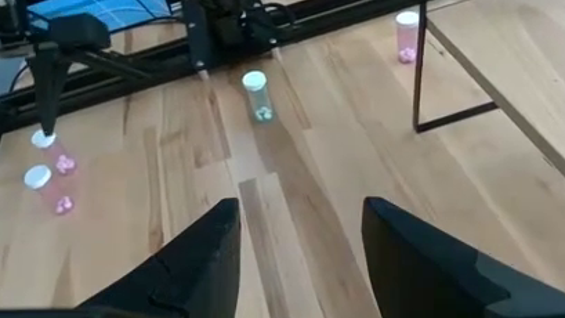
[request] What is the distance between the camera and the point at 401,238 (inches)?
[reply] 3.3 in
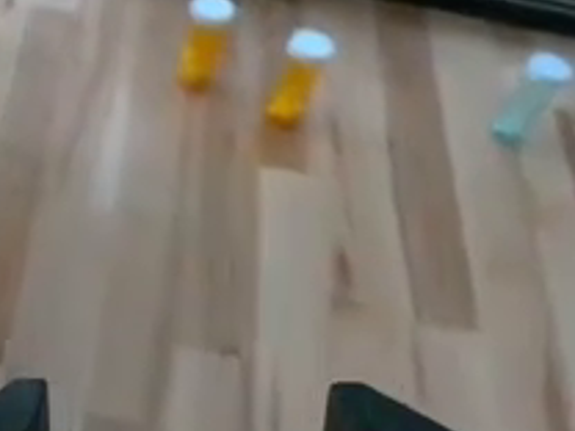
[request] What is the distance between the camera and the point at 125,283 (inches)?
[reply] 19.3 in
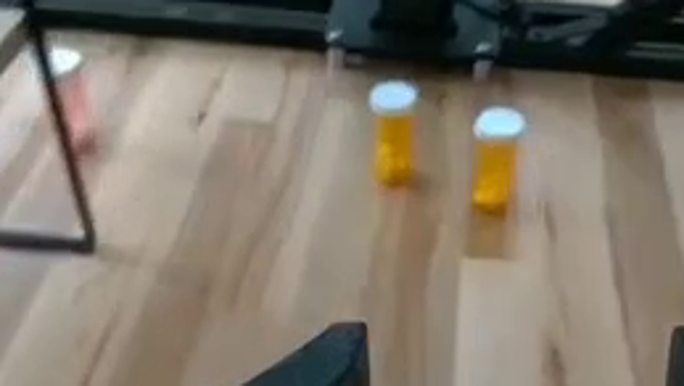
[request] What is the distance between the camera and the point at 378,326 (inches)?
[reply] 17.9 in
